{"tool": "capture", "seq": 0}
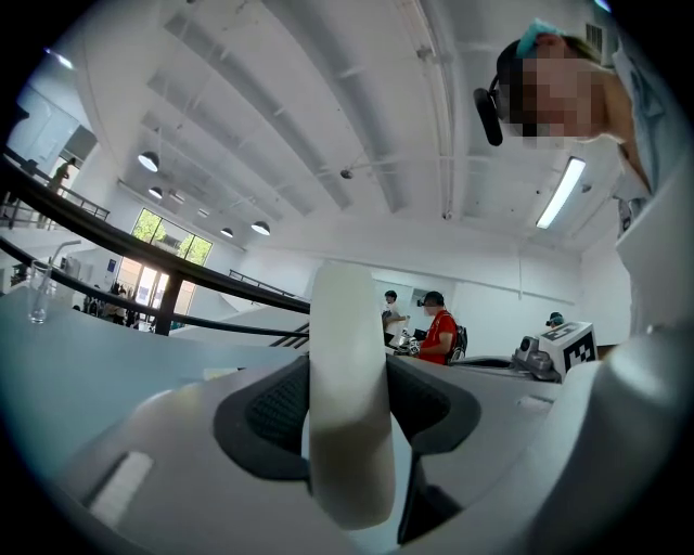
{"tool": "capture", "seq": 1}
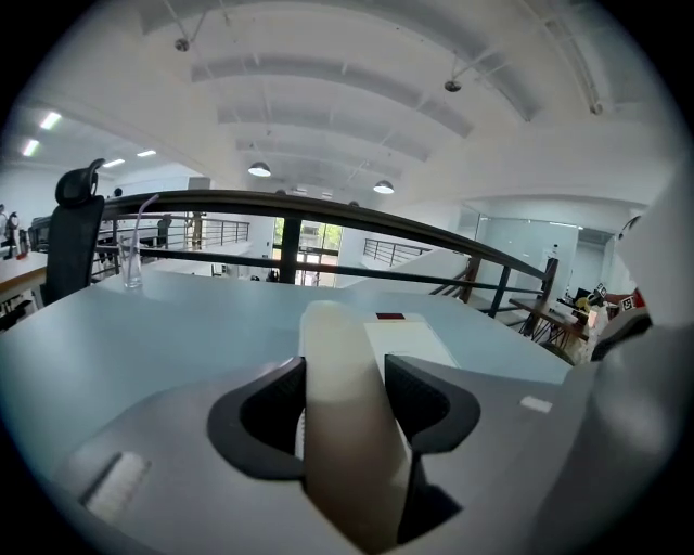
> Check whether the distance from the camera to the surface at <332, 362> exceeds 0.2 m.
no
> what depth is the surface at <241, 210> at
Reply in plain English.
Close to 0.47 m.
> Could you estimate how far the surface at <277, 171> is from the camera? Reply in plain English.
Roughly 5.06 m.
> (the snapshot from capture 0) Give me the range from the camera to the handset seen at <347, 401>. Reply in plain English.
Maybe 0.08 m.
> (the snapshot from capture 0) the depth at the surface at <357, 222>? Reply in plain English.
Looks like 4.04 m.
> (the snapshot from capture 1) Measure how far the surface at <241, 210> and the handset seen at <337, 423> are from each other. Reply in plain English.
About 0.61 m, straight-line.
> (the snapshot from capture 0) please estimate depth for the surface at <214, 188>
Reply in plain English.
Maybe 4.02 m.
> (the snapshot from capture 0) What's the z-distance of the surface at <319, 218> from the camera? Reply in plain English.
The depth is 4.69 m.
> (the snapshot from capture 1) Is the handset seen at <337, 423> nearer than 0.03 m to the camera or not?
no
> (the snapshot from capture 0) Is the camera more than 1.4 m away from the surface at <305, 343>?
yes
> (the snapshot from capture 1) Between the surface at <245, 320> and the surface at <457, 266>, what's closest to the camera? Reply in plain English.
The closer one is the surface at <245, 320>.
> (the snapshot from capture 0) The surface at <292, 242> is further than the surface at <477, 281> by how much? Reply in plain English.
Estimated 2.55 m.
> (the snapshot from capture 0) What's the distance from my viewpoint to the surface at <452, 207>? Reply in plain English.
Estimated at 2.53 m.
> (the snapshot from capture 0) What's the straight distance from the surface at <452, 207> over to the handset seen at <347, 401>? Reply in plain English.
roughly 3.39 m
